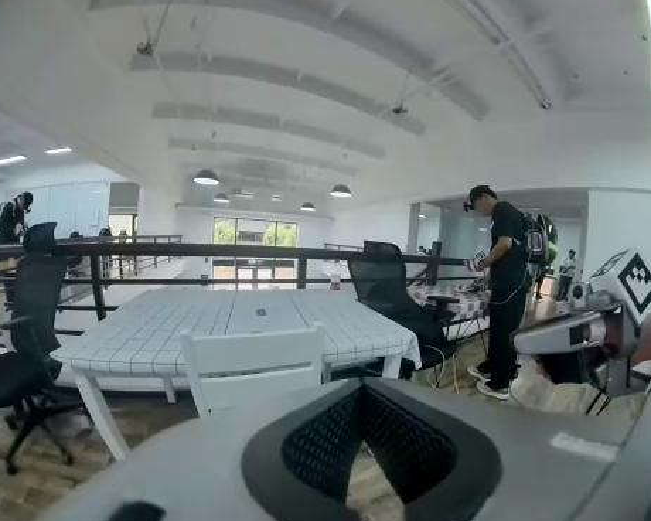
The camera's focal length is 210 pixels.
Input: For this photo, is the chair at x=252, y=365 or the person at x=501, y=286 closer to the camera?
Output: chair
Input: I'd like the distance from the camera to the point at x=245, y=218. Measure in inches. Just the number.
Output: 235.3
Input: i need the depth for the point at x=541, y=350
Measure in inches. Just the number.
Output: 5.8
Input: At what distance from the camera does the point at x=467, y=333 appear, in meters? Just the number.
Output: 2.188
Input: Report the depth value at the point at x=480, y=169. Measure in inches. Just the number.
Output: 115.9
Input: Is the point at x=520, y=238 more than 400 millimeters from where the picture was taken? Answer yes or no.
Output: yes
